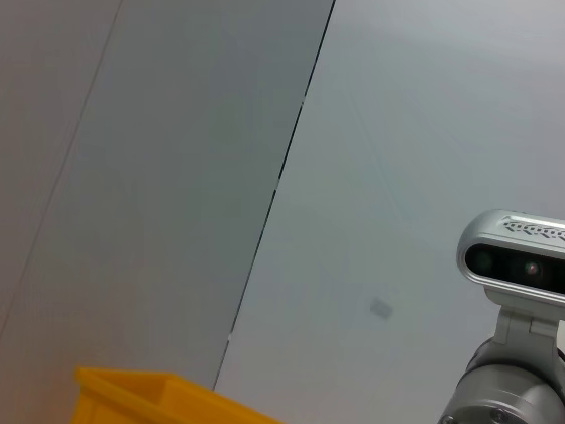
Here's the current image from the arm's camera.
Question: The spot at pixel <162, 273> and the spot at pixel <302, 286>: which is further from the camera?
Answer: spot at pixel <302, 286>

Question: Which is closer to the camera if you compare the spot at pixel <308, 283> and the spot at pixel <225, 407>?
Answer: spot at pixel <225, 407>

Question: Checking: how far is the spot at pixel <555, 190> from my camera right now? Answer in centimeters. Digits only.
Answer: 81.6

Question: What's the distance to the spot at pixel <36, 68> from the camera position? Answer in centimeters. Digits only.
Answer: 50.3

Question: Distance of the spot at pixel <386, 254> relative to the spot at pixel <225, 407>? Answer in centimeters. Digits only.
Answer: 33.3

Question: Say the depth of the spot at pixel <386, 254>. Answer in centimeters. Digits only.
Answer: 85.7

